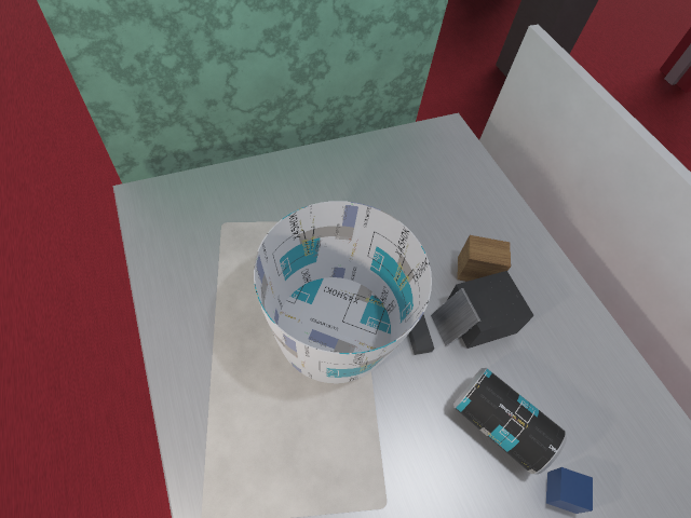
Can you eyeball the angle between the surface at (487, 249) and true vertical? 90 degrees
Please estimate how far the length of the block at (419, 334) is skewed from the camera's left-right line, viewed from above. 79 degrees
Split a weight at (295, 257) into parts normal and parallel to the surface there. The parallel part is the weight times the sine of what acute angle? 82 degrees
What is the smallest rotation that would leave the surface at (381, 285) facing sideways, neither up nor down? 9 degrees
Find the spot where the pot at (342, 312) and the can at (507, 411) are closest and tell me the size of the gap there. 9.8 cm
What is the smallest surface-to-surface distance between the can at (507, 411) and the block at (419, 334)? 6.2 cm
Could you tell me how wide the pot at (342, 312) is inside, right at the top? 20.0 cm
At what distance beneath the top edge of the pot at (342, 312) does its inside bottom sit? 15.3 cm
